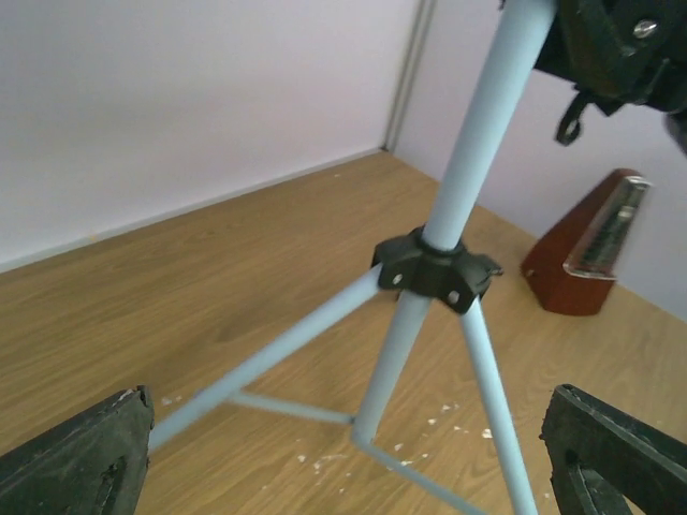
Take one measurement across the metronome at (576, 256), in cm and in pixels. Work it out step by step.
Physical span ≈ 20.7 cm
Opposite edges: (548, 310), (624, 169)
Span in the image = √((624 − 548)² + (310 − 169)²) = 160 px
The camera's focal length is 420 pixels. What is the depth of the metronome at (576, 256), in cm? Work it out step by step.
Depth = focal length × physical span / span in the image = 420 × 20.7 / 160 = 54.3 cm
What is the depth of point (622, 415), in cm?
7.4
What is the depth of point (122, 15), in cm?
44.5
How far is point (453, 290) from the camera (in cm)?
22.2
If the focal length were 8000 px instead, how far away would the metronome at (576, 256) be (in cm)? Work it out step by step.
Depth = focal length × physical span / span in the image = 8000 × 20.7 / 160 = 1035.0 cm
